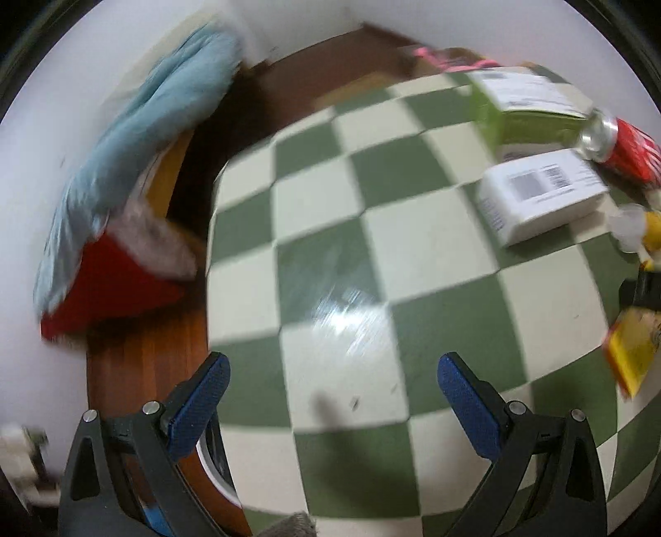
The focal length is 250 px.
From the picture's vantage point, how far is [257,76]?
160.1 cm

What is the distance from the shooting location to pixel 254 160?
279mm

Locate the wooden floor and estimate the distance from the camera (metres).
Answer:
(141, 364), 0.873 metres

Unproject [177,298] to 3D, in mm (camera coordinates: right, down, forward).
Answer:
(-540, 64, 764)

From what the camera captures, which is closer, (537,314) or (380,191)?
(537,314)

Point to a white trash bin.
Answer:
[215,475]

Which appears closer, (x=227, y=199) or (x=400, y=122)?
(x=400, y=122)

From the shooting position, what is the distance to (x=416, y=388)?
14.0 centimetres

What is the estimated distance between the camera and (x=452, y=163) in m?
0.183

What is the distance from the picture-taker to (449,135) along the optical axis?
0.194m

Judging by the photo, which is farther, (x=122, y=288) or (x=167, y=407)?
(x=122, y=288)

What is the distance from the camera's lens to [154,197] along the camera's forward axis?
1.696 ft

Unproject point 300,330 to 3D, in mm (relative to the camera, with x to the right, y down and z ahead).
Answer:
(-24, 37, 181)

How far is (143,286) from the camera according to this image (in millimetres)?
662

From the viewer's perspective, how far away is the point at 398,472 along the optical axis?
0.123 metres

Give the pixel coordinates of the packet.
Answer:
(632,351)

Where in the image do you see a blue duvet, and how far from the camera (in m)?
(136, 136), 0.394 m

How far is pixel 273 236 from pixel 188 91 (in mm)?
815

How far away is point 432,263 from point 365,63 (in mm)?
1604

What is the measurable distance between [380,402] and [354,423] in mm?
23

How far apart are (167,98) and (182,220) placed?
0.647 metres
